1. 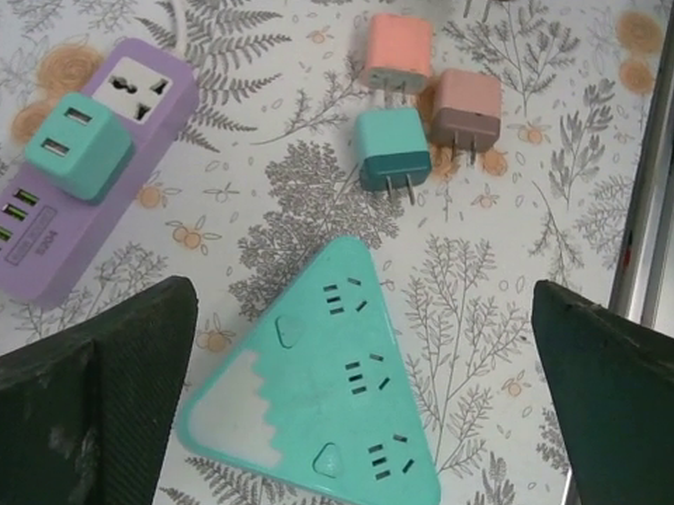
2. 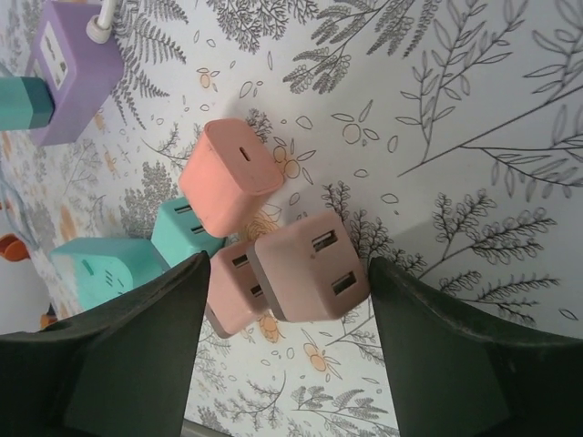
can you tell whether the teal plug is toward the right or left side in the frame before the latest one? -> left
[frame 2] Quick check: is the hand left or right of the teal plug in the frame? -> right
